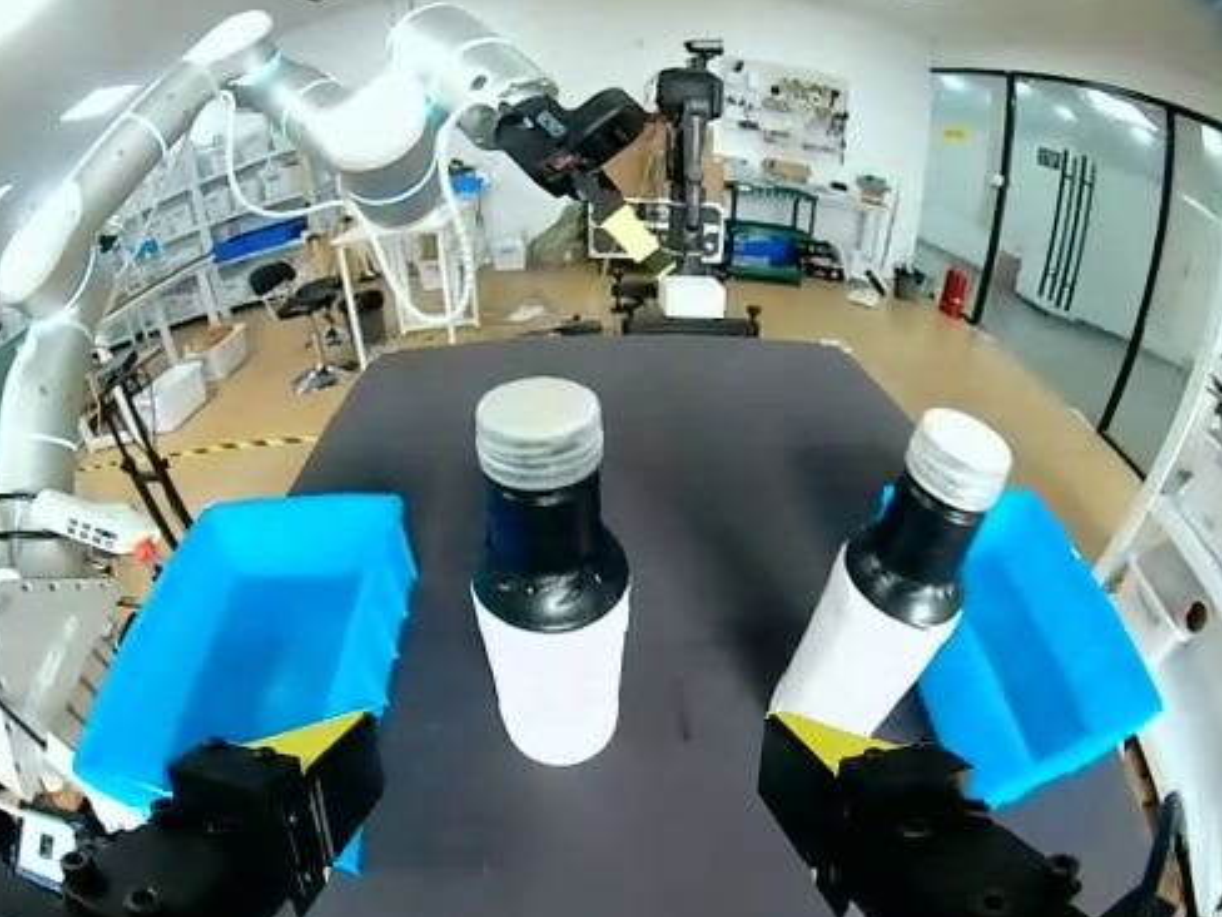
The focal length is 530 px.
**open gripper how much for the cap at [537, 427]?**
3.7 centimeters

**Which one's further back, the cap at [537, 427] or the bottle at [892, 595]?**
The bottle

